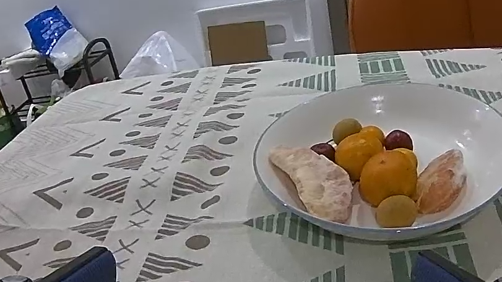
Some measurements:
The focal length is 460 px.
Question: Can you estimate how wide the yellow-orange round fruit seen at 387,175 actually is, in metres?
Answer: It's about 0.041 m across.

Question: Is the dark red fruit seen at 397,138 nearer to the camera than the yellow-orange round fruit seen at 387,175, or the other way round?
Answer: The yellow-orange round fruit is closer to the camera.

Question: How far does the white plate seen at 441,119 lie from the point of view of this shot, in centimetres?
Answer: Depth: 39.0 cm.

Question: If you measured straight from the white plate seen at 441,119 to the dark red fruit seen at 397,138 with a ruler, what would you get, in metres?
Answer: Best guess: 0.055 m.

